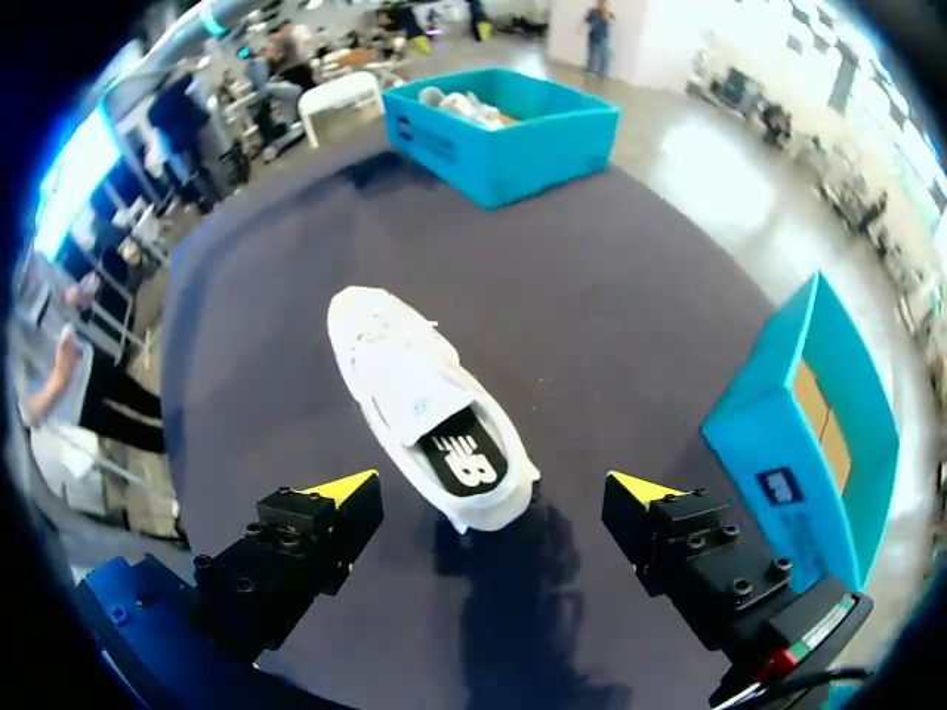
the shoe z-depth ... 22.4 centimetres
the dark insole z-depth ... 25.2 centimetres
estimated width of the shoe ... 8.7 centimetres
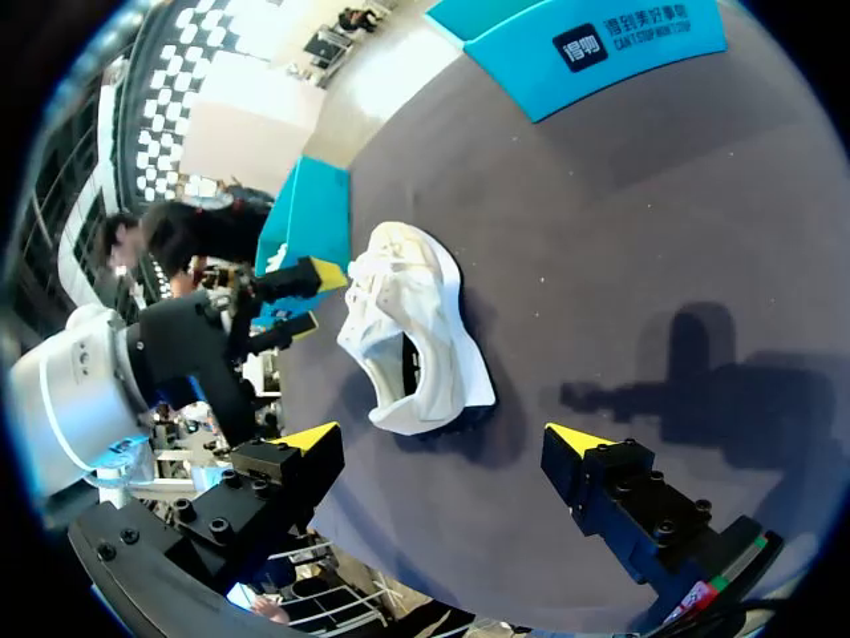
the shoe z-depth ... 25.5 centimetres
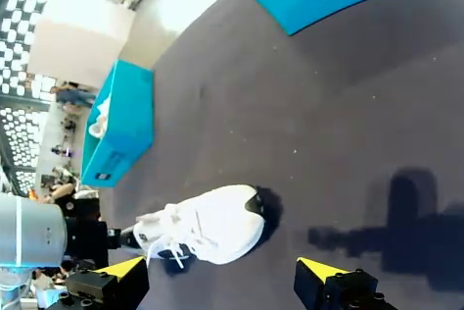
the sneaker z-depth ... 26.1 centimetres
